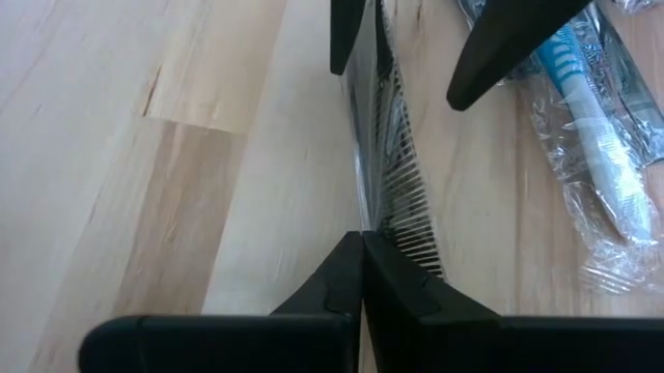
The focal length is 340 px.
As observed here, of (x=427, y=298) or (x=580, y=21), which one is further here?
(x=580, y=21)

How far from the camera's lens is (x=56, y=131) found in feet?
0.335

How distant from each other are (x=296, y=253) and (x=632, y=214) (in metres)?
0.108

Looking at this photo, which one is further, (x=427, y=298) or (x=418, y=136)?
(x=418, y=136)

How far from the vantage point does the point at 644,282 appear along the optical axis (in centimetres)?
10.5

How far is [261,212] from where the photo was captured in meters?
0.101

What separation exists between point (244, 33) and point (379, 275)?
0.092 m

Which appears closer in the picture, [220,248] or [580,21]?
[220,248]

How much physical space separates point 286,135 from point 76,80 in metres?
0.070

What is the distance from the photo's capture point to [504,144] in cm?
11.3

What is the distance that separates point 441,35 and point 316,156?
6.6 cm

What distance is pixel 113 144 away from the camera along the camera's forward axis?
103mm

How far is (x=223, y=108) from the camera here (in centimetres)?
10.8

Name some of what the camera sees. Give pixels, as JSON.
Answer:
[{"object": "clear wrapper", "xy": [392, 177]}]

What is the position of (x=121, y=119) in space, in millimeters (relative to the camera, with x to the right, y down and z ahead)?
(-67, -22, 105)

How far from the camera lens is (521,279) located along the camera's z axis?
0.103 m

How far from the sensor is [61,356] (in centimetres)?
8.8

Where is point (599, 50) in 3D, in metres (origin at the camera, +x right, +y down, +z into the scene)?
(0.095, -0.050, 0.119)
